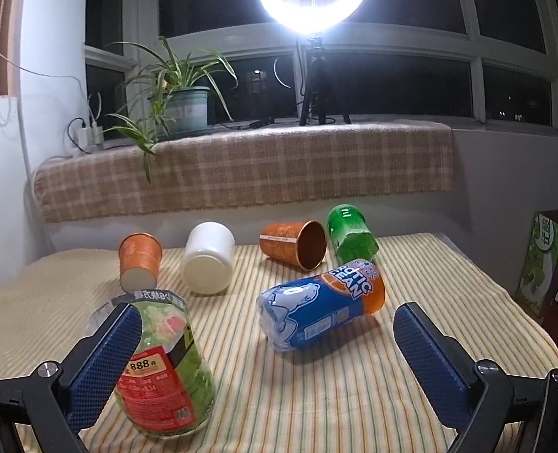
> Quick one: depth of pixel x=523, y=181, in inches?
The camera is 20.4in from pixel x=523, y=181.
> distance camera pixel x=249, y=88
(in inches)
Roughly 47.3in from the viewpoint.
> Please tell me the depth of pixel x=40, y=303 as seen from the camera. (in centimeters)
34.7cm or so.
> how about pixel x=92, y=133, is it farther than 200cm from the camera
no
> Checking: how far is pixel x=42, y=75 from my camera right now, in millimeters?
Roughly 523mm from the viewpoint.
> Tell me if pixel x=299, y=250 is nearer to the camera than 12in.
no
